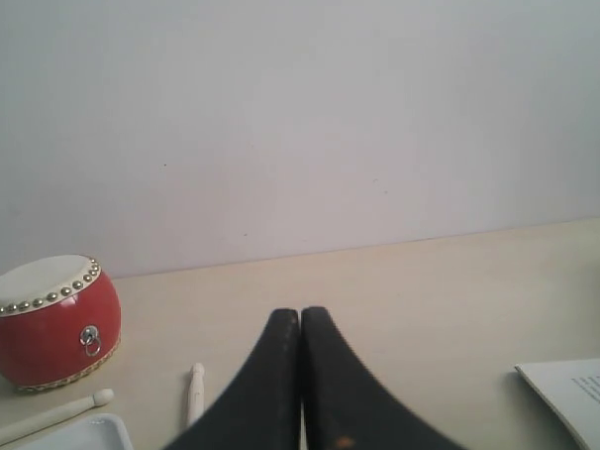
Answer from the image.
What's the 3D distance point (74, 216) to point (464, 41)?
22.4 in or so.
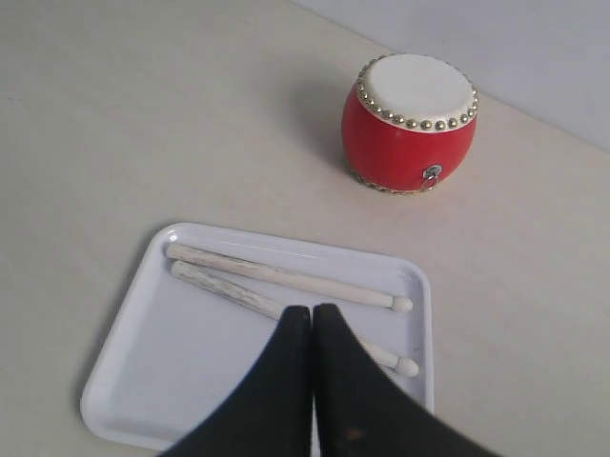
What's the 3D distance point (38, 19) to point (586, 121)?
29.4 in or so.
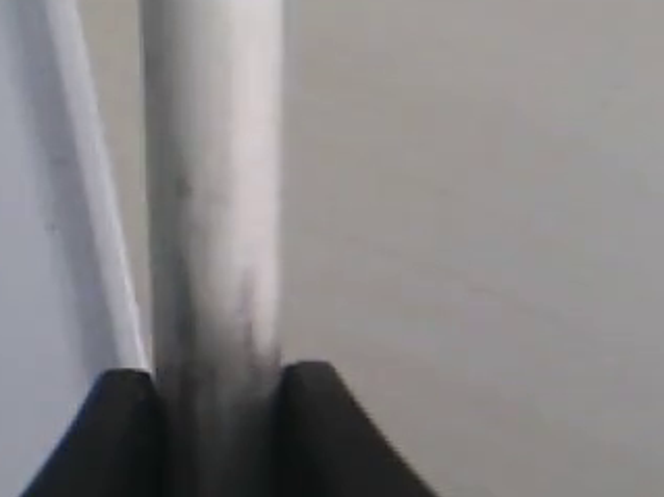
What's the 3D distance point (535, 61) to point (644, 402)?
3.7 in or so.
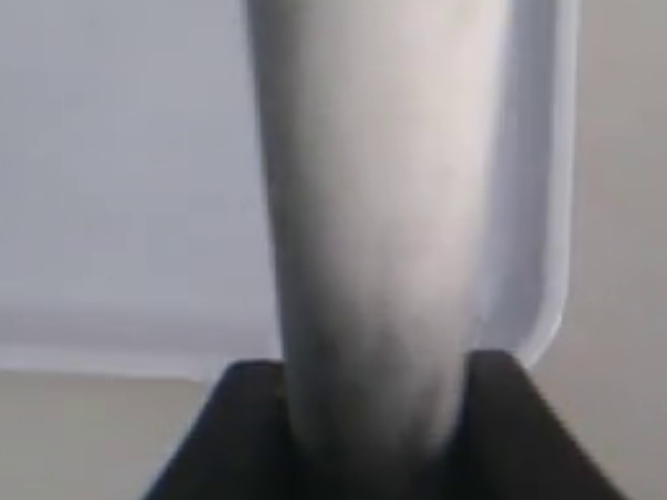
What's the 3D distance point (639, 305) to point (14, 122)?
7.5 in or so.
